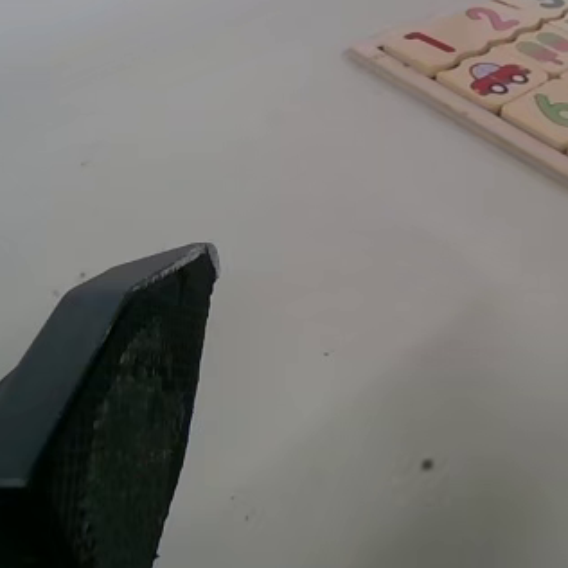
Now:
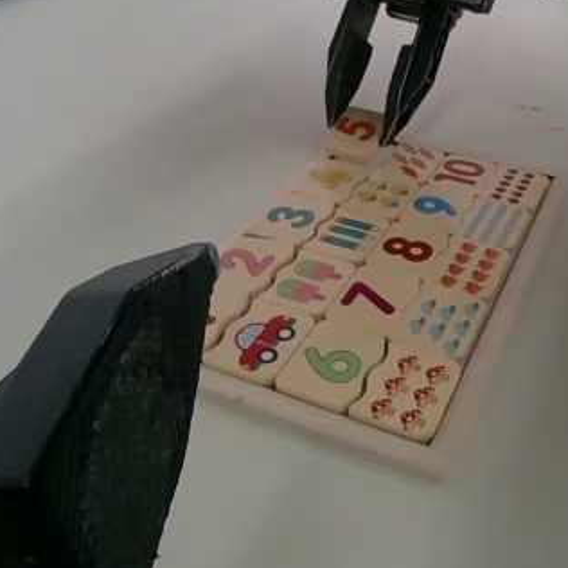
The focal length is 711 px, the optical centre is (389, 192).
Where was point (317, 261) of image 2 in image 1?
[560, 36]
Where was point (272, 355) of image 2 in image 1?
[503, 89]
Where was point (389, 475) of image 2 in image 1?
out of view
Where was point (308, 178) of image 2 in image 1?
out of view
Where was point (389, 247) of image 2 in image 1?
out of view
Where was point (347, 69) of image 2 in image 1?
moved
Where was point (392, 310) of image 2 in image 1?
out of view
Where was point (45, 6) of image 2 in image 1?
out of view
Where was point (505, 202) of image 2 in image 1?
out of view
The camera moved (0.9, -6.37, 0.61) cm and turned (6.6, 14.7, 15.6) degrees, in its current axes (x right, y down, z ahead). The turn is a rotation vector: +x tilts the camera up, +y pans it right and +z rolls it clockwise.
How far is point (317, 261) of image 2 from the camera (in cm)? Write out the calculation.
Same point in image 1: (560, 36)
Lens distortion: small
Without the rotation = (560, 36) rotated by (-6.6, -14.7, -15.6) degrees = (340, 108)
Disparity in y = 108 - 261 = -153 px
Pixels from centre = 108 - 192 = -84 px
Depth = (focal length * move down - pixels from centre * move ahead) / disparity = (711 * (-6.37) - (-84) * 0.61) / (-153) = (-4529.07 - (-51.24)) / (-153) = -4477.83 / (-153) = 29.3 cm
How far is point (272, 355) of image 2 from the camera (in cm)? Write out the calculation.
Same point in image 1: (503, 89)
Lens distortion: small
Without the rotation = (503, 89) rotated by (-6.6, -14.7, -15.6) degrees = (301, 170)
Disparity in y = 170 - 355 = -185 px
Pixels from centre = 170 - 192 = -22 px
Depth = (focal length * move down - pixels from centre * move ahead) / disparity = (711 * (-6.37) - (-22) * 0.61) / (-185) = (-4529.07 - (-13.42)) / (-185) = -4515.65 / (-185) = 24.4 cm
